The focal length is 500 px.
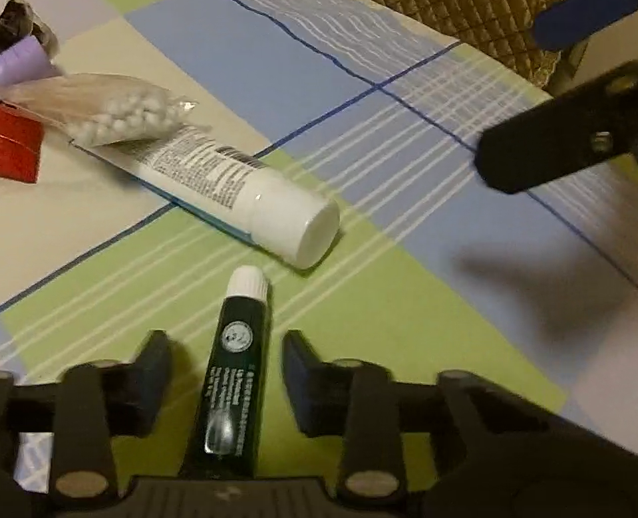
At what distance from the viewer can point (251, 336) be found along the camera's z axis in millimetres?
162

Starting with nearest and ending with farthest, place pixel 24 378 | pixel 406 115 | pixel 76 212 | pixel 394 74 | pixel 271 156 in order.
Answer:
pixel 24 378
pixel 76 212
pixel 271 156
pixel 406 115
pixel 394 74

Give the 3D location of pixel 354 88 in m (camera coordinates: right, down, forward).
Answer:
(0.022, -0.093, 0.264)

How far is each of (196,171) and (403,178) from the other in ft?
0.32

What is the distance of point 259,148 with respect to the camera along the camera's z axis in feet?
0.76

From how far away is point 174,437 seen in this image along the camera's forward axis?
0.502 ft

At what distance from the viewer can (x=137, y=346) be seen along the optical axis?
169 mm

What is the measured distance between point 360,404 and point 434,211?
0.14m

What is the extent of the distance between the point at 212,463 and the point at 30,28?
0.27 meters

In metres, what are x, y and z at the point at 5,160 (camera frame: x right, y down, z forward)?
(-0.147, -0.046, 0.198)

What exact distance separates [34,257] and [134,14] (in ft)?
0.67

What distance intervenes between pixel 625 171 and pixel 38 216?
314 millimetres

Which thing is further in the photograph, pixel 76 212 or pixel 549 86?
pixel 549 86

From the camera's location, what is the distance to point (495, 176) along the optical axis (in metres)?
0.12

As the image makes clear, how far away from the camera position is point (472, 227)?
0.707 feet

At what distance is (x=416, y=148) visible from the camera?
0.24 m

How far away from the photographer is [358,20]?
0.31 metres

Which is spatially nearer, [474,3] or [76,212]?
[76,212]

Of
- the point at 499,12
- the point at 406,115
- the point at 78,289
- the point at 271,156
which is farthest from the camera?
the point at 499,12

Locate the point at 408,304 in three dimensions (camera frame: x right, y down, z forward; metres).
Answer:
(0.035, 0.018, 0.190)

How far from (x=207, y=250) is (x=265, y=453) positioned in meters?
0.09

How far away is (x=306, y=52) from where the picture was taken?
11.06 inches

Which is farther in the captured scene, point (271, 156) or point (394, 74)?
point (394, 74)
